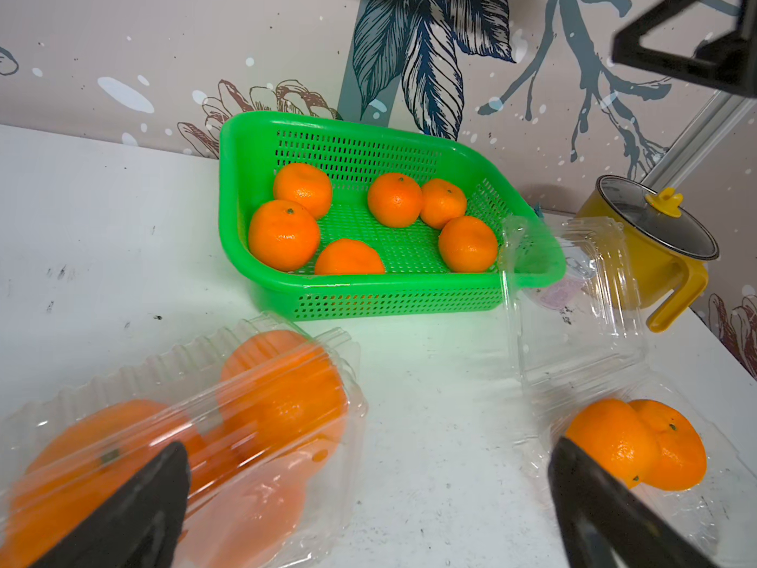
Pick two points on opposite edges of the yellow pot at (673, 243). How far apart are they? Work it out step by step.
Actual span: about 19.7 cm
Edges: (612, 175), (693, 301)
Span in the image = sqrt((693 - 612)^2 + (301 - 175)^2) = 150 px
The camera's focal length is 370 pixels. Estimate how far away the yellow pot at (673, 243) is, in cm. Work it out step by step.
Distance from the camera = focal length * actual span / span in the image = 370 * 19.7 / 150 = 48.6 cm
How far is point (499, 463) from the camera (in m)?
0.331
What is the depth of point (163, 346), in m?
0.317
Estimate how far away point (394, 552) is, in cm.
26.2
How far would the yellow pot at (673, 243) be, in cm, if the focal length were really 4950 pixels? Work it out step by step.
Distance from the camera = focal length * actual span / span in the image = 4950 * 19.7 / 150 = 650.1 cm
